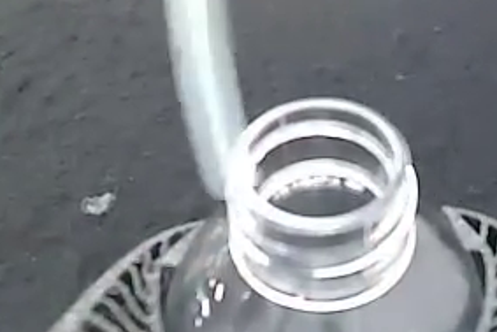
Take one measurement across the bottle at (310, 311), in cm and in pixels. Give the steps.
Actual size ≈ 4.2 cm
Opposite edges: (164, 311), (482, 311)
Size in pixels = 482 − 164 = 318 px
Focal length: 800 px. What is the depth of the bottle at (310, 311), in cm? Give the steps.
Depth = focal length × actual size / size in pixels = 800 × 4.2 / 318 = 10.6 cm
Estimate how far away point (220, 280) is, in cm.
10.4
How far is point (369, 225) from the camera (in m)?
0.093
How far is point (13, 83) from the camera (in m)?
0.350
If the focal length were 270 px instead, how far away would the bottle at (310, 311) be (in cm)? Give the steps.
Depth = focal length × actual size / size in pixels = 270 × 4.2 / 318 = 3.6 cm
